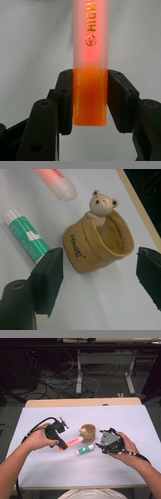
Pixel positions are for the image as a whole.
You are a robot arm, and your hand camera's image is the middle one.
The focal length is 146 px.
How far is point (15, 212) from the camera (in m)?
0.179
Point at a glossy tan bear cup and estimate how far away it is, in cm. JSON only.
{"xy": [103, 245], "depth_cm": 16.5}
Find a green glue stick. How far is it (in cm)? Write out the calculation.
Location: (27, 235)
Edge pixels: (18, 240), (34, 228)
Size in pixels = √((34 - 18)² + (240 - 228)²) = 20 px
Real size ≈ 2.5 cm
Depth = focal length × real size / size in pixels = 146 × 2.5 / 20 = 18.2 cm
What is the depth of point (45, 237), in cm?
21.6
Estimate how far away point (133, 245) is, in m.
0.195
